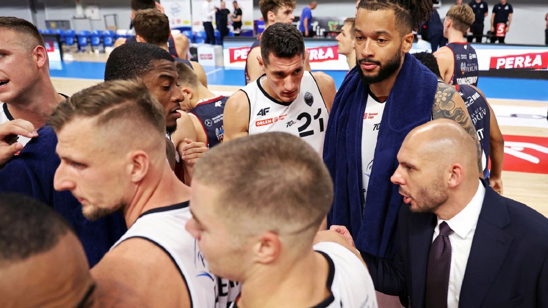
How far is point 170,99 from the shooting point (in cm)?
228

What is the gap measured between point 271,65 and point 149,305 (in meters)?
2.28

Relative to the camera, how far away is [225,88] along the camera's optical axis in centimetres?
1169

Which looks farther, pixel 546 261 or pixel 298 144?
pixel 546 261

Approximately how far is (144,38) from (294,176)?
376cm

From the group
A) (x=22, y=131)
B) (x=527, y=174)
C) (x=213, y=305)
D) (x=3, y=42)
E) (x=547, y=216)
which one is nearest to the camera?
(x=213, y=305)

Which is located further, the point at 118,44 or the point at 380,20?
the point at 118,44

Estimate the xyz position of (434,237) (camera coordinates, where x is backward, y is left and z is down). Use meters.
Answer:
(-2.12, -0.74, 0.39)

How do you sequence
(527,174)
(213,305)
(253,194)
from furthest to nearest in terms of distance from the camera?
(527,174), (213,305), (253,194)

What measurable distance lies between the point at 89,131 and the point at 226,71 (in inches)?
508

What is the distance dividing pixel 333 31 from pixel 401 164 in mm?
13888

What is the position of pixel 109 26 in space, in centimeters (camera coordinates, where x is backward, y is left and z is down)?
(-2197, 790, -611)

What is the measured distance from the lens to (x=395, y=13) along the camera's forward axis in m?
2.48

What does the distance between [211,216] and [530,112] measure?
375 inches

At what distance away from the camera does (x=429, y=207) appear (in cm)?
204

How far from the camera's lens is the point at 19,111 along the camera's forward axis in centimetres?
243

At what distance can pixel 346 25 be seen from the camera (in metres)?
5.20

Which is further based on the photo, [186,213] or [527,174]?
[527,174]

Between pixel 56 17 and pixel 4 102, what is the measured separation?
24273mm

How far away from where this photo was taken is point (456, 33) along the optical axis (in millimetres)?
5812

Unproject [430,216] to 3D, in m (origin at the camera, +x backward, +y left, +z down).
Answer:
(-2.14, -0.73, 0.29)

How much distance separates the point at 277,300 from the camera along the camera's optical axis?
1.17 metres

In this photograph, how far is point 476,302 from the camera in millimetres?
1934
